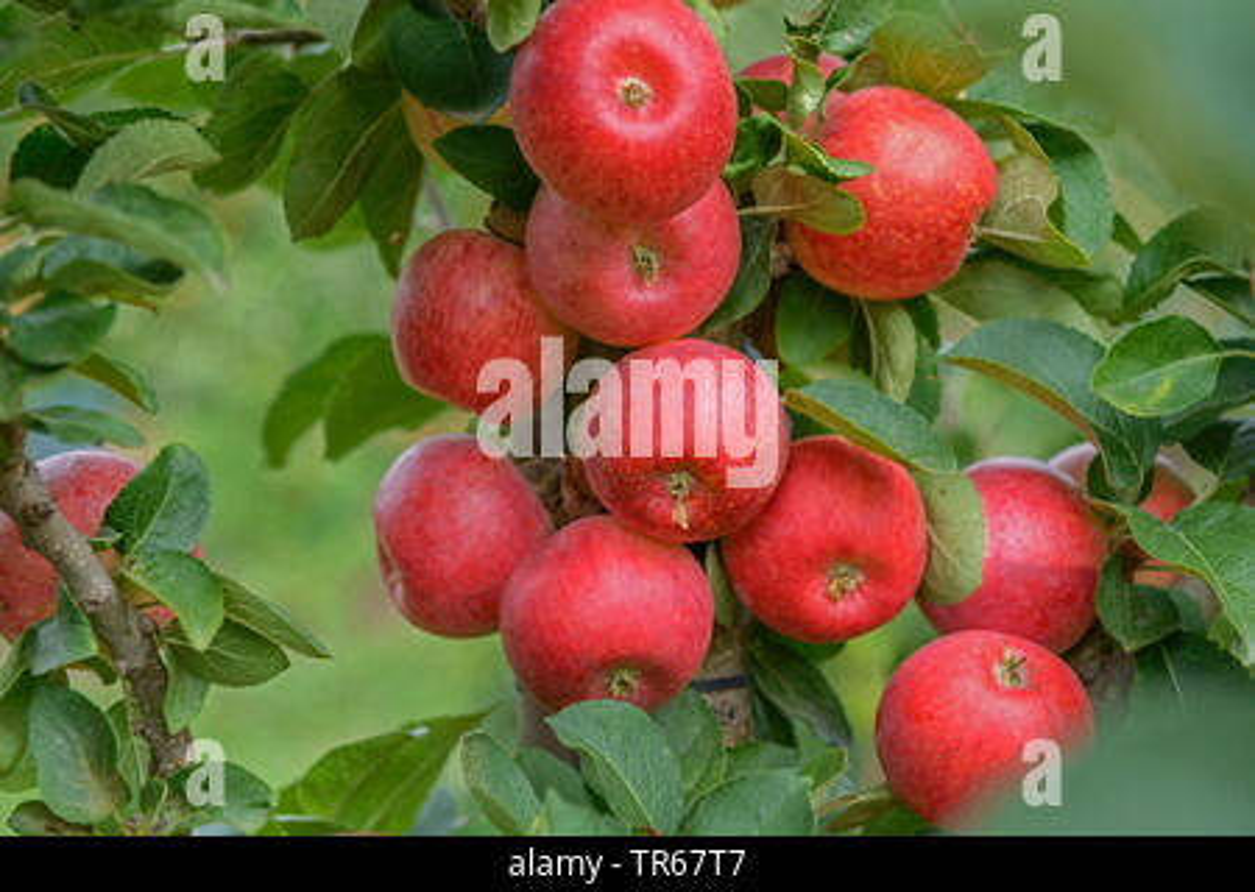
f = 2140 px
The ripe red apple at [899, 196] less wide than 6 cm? no
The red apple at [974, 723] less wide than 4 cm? no
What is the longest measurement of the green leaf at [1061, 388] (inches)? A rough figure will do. Roughly 3 in at its longest.
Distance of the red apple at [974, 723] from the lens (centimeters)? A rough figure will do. Looks like 71 cm.
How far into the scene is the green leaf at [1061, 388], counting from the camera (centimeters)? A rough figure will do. Depth: 75 cm.
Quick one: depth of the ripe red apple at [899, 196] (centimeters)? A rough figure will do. Approximately 73 cm.
